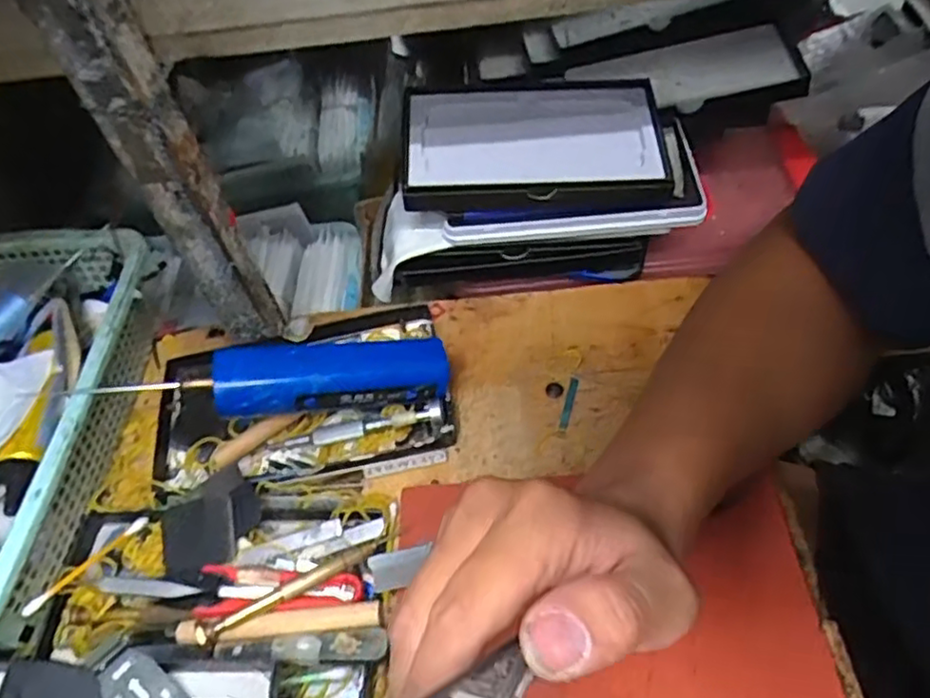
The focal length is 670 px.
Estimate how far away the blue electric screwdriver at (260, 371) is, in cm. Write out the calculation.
Edges: (74, 391), (449, 376)
True size parallel to the image plane ≈ 21.3 cm
Size in pixels = √((449 − 74)² + (391 − 376)²) = 375 px
Distance from the camera = focal length × true size / size in pixels = 670 × 21.3 / 375 = 38.1 cm
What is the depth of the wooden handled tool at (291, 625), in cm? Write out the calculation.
Edges: (174, 635), (382, 612)
True size parallel to the image plane ≈ 10.3 cm
Size in pixels = √((382 − 174)² + (635 − 612)²) = 209 px
Distance from the camera = focal length × true size / size in pixels = 670 × 10.3 / 209 = 33.0 cm
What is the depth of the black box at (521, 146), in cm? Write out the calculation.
Edges: (401, 151), (664, 142)
True size parallel to the image plane ≈ 18.1 cm
Size in pixels = √((664 − 401)² + (151 − 142)²) = 263 px
Distance from the camera = focal length × true size / size in pixels = 670 × 18.1 / 263 = 46.1 cm
